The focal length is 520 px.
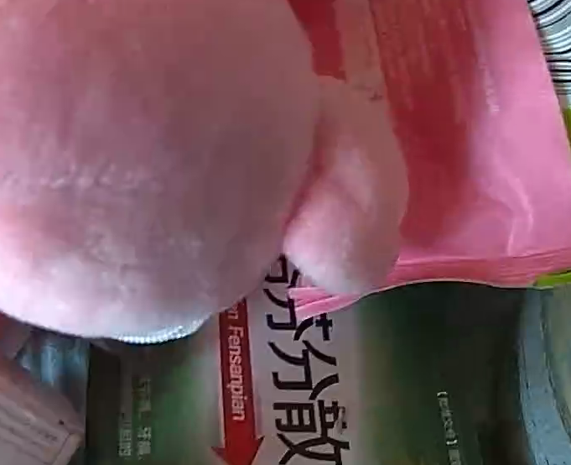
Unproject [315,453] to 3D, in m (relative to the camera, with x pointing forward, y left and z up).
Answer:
(0.092, -0.006, -0.042)

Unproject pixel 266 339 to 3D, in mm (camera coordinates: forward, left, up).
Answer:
(104, 4, -22)

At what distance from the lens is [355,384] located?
0.330ft

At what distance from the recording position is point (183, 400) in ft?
0.314

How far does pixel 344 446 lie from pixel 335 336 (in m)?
0.023

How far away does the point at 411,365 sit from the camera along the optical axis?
104 millimetres

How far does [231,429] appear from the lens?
93 mm

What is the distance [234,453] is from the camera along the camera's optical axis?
0.091 metres

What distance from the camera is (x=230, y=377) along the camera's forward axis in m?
0.099

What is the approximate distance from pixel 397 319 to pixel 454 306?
15 mm

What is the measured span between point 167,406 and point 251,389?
0.017 m

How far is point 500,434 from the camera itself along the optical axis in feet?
0.325

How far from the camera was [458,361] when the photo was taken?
0.347ft

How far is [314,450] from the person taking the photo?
0.092m

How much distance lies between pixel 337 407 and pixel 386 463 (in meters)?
0.015

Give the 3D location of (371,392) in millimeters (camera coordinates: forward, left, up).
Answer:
(100, -17, -32)
